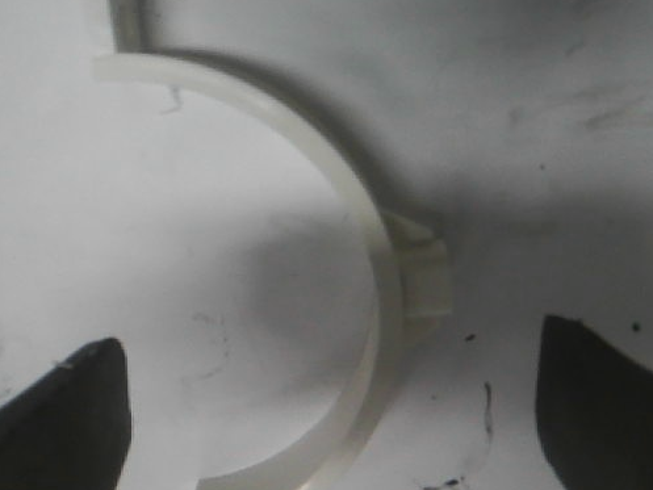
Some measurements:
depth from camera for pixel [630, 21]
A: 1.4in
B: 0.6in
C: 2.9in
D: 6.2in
D
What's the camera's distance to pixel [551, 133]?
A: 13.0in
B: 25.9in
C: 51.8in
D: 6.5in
D
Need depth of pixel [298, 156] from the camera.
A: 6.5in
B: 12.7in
A
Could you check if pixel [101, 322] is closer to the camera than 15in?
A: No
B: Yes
B
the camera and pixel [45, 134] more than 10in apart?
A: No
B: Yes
A
